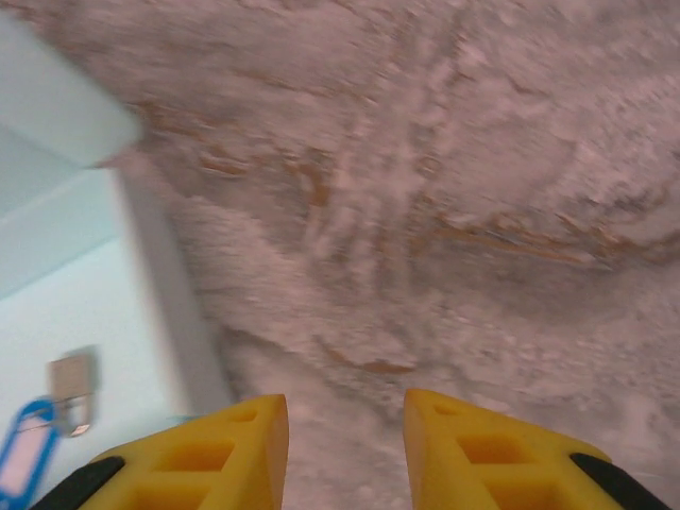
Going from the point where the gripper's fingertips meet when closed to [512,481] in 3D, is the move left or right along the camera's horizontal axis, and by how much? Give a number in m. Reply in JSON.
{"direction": "right", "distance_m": 0.023}

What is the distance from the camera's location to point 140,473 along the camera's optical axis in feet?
0.200

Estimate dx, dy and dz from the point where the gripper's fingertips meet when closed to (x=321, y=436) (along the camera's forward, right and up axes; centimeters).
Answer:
(6.4, -0.9, -3.3)

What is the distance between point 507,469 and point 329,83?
7.22 inches

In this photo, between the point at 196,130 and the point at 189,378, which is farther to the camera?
the point at 196,130

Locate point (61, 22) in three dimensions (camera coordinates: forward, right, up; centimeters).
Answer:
(24.8, -16.9, 14.0)

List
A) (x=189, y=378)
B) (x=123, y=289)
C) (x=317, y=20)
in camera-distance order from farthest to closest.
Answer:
(x=317, y=20) → (x=123, y=289) → (x=189, y=378)

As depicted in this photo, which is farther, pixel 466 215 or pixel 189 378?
pixel 466 215

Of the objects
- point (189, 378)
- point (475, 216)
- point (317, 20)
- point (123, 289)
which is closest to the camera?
point (189, 378)

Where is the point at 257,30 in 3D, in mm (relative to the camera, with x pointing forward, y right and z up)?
(218, -44, 119)

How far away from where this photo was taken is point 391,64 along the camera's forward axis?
19.7cm

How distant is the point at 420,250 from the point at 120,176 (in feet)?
0.402

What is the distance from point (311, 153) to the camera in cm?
19.2

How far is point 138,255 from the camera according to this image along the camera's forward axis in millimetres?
148

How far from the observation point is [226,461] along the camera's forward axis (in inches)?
2.53

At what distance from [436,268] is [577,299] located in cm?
5.3

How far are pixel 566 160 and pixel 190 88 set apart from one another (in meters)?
0.184

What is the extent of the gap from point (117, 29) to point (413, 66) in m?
0.174

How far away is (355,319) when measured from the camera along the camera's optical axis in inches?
6.58

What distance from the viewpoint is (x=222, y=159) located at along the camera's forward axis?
0.200 m

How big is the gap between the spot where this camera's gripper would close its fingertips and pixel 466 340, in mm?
79

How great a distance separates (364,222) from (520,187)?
0.213 feet

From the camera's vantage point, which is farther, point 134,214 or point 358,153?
point 358,153

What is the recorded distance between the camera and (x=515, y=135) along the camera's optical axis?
0.576ft

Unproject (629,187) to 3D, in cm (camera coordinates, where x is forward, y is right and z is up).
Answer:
(16.1, 11.3, 2.7)

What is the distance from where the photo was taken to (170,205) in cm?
19.8

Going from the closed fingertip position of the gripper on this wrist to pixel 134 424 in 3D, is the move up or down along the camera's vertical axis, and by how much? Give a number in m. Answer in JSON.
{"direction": "down", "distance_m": 0.035}
